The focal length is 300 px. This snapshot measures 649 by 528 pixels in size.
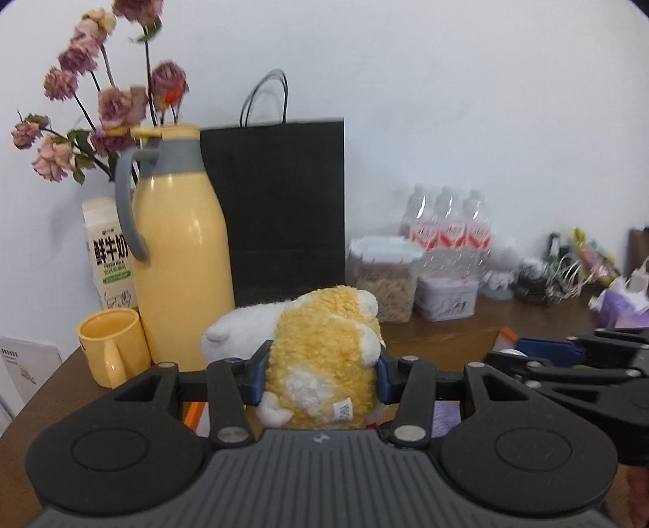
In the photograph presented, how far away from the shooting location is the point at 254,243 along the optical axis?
0.473 meters

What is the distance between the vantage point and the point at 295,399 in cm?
10.5

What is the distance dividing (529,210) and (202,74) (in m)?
0.782

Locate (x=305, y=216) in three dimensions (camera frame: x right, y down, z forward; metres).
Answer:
(-0.026, -0.084, 0.461)

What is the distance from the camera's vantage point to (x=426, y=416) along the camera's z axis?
0.067 meters

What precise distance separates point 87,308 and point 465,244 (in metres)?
0.883

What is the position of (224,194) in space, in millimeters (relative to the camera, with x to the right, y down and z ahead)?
(-155, -122, 452)

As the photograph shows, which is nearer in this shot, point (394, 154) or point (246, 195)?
point (246, 195)

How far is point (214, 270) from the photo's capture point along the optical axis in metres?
0.361

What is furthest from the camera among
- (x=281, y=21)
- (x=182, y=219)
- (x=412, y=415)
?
(x=281, y=21)

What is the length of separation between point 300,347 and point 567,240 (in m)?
0.857

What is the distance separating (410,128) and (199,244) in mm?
448

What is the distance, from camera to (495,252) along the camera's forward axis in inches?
22.41

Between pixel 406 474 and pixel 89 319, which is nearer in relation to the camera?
pixel 406 474

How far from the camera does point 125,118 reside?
308 millimetres

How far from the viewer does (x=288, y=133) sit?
0.425 m

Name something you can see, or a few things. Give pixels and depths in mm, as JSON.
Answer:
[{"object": "yellow thermos jug", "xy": [178, 252], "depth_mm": 321}, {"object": "yellow mug", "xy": [110, 345], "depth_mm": 283}, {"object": "milk carton", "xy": [108, 252], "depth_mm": 386}]

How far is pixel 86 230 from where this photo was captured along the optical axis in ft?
1.166
